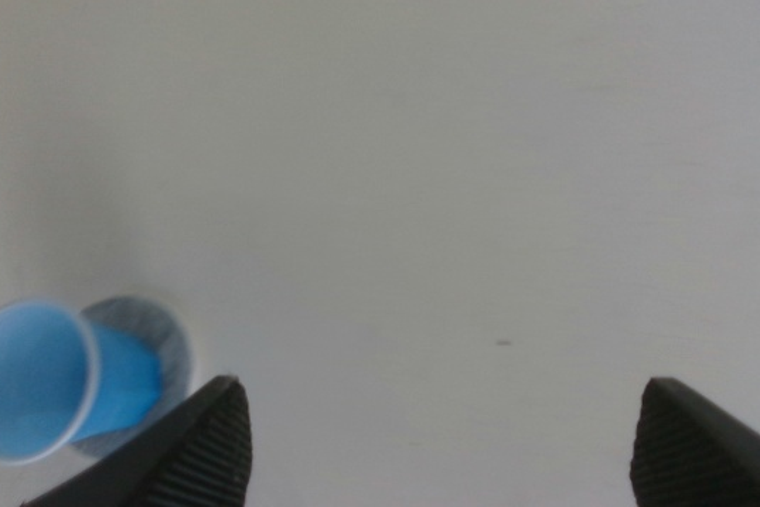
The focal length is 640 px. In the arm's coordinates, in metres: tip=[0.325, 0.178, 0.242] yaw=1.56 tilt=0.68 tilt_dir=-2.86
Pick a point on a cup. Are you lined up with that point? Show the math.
Cup: at (38, 383)
Spot straight below the gripper: (521, 437)
Gap right in the image: about -0.227 m
Gap up in the image: about 0.024 m
Image right, in the arm's axes = (cos(yaw), sin(yaw)) = (cos(1.56), sin(1.56)) = (0.011, 1.000)
Image up, in the arm's axes = (-sin(yaw), cos(yaw)) = (-1.000, 0.011)
Move = gap right * image right + gap up * image up = -0.227 * (0.011, 1.000) + 0.024 * (-1.000, 0.011) = (-0.026, -0.227) m
Target = tip + move = (0.325, 0.178) + (-0.026, -0.227) = (0.299, -0.049) m
Distance to move = sqrt((-0.026)^2 + (-0.227)^2) = 0.228 m
Lined up (within 0.02 m)? 0.228 >= 0.02, so no
